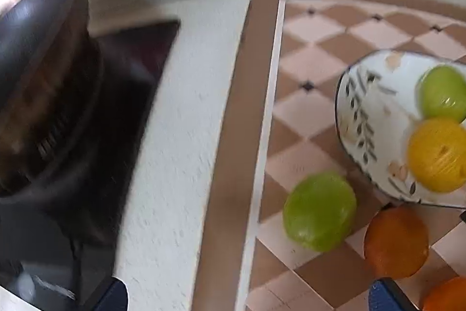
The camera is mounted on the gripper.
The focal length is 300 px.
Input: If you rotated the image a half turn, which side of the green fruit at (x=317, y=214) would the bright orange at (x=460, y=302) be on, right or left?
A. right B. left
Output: B
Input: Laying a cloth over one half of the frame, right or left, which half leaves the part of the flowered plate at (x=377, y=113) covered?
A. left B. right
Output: B
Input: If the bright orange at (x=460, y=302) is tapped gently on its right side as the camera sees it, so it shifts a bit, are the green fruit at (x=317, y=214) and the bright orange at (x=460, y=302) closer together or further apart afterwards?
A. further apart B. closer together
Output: B
